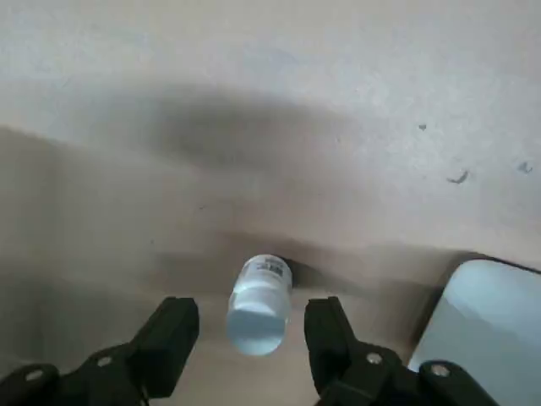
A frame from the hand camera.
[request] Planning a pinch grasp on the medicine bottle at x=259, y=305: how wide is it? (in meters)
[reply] 0.030 m.
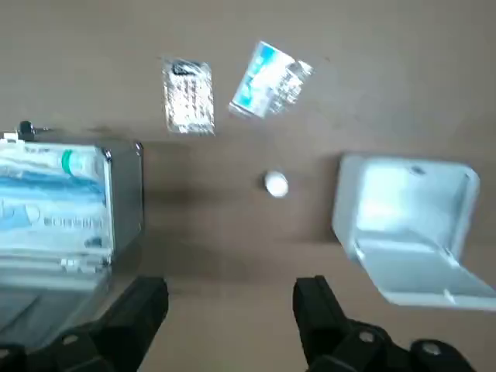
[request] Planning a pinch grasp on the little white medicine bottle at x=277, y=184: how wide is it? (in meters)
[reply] 0.036 m.
